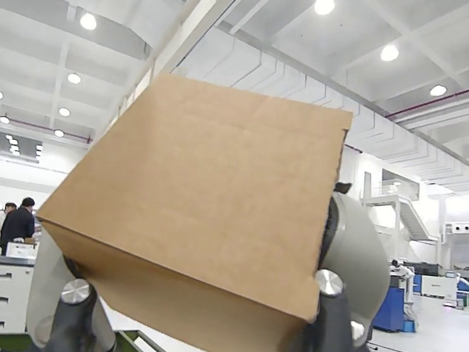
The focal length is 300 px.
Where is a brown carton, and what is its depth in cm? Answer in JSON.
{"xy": [194, 215], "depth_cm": 8.4}
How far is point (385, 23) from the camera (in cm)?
420.4
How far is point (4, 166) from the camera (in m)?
6.759
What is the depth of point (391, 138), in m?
6.472
